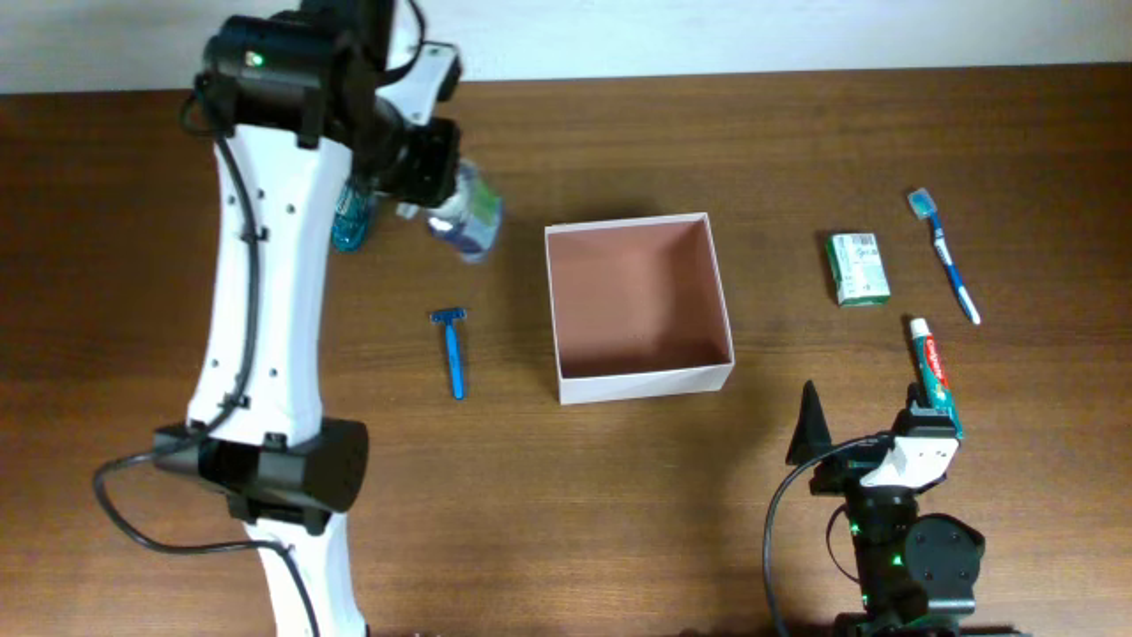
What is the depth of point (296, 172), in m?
0.445
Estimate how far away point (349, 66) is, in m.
0.451
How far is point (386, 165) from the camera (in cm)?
57.8
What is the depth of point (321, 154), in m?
0.447
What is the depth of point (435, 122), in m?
0.614
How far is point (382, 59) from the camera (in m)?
0.536
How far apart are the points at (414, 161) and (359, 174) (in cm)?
4.4
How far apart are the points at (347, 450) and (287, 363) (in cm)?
9.0
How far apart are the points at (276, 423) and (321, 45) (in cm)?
21.2
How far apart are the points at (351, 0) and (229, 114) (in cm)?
11.5
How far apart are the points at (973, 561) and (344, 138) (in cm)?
53.2
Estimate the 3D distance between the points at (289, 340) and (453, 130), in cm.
22.8
